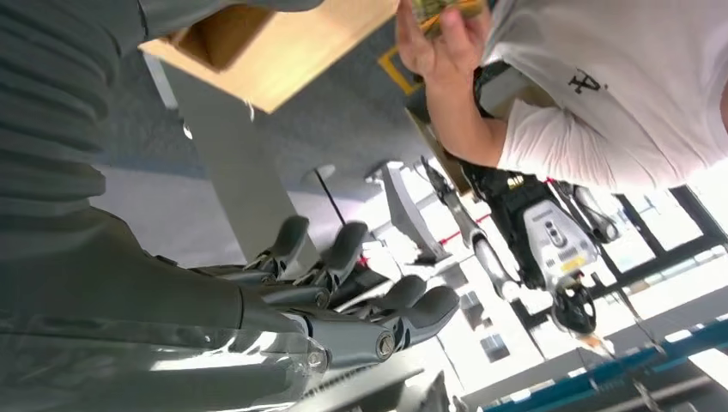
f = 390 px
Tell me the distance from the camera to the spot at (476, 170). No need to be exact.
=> 1.6 metres.
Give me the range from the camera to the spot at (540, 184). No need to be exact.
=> 1.5 metres.
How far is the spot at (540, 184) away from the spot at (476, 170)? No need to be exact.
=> 0.3 metres.
